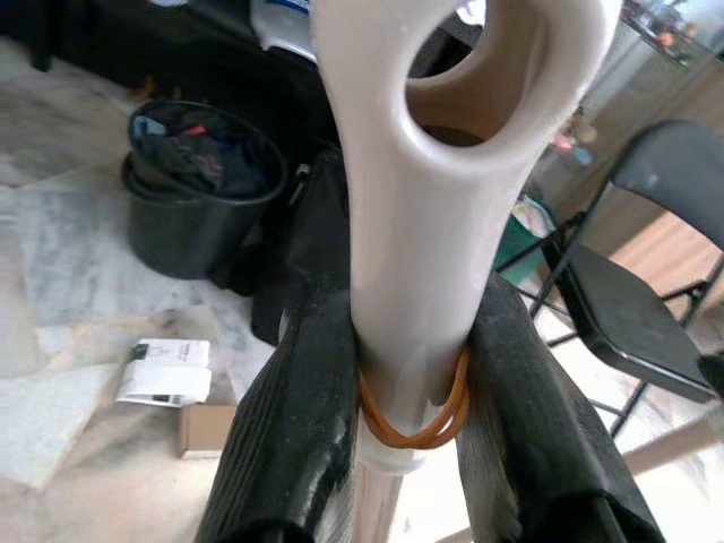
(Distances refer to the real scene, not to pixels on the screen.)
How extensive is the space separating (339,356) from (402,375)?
14 mm

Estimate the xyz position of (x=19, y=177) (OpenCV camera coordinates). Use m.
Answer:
(-0.707, -0.185, 0.935)

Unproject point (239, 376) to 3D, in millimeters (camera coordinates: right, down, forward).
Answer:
(-250, 211, 901)

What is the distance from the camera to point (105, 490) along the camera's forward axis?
68.8 centimetres

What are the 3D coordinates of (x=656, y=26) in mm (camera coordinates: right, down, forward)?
(852, -712, 1361)

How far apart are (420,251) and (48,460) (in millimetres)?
833

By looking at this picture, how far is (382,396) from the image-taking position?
80mm

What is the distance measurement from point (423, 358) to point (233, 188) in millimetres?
829

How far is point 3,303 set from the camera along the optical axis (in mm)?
782

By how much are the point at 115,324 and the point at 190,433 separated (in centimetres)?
26.1

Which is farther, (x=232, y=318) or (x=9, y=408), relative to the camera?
(x=232, y=318)

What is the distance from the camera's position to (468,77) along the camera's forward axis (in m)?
0.065

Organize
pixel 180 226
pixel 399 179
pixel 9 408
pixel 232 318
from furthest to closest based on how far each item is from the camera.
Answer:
pixel 232 318
pixel 180 226
pixel 9 408
pixel 399 179

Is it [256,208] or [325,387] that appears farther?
[256,208]

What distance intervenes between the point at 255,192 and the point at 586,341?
712 millimetres

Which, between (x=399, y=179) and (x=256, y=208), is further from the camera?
(x=256, y=208)

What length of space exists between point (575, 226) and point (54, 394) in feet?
3.504

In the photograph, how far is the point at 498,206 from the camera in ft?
0.199

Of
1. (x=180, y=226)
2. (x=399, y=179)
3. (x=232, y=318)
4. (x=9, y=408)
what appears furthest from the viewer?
(x=232, y=318)

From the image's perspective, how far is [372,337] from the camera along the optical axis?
0.241ft

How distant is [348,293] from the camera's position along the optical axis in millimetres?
79

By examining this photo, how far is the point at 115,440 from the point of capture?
735 mm

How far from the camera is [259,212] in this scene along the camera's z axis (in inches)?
35.47
